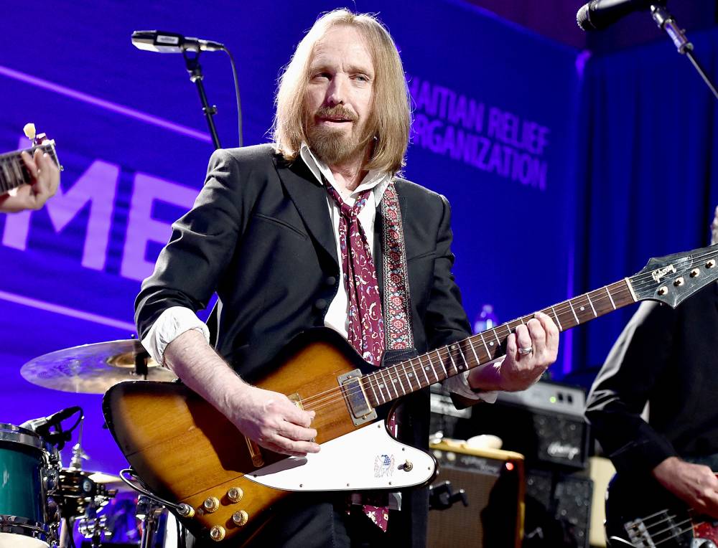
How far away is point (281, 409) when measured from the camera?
2.17 metres

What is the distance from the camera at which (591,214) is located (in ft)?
23.2

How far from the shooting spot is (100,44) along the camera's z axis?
496 centimetres

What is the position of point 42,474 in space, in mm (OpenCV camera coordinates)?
(-1152, 731, 3316)

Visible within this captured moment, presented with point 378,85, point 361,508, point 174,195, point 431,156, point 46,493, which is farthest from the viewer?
point 431,156

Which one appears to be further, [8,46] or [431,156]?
[431,156]

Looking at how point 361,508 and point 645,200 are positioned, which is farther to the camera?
point 645,200

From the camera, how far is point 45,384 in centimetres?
405

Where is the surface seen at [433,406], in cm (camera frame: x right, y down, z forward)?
(39, 70, 479)

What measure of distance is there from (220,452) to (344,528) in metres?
0.36

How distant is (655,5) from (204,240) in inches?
93.6

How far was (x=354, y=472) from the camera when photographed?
2.27 metres

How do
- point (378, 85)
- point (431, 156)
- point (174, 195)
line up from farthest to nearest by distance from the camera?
point (431, 156) → point (174, 195) → point (378, 85)

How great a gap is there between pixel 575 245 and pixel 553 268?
11.5 inches

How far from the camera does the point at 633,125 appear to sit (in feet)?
22.8

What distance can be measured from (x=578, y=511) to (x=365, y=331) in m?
2.83

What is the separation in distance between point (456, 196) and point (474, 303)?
779mm

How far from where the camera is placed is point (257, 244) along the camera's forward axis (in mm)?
2465

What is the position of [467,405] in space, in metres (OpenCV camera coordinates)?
(0.32, 0.39, 2.69)

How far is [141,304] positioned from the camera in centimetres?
236

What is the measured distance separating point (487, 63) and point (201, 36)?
245 cm

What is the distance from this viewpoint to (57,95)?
4.77 metres

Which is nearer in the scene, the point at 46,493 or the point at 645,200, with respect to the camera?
the point at 46,493
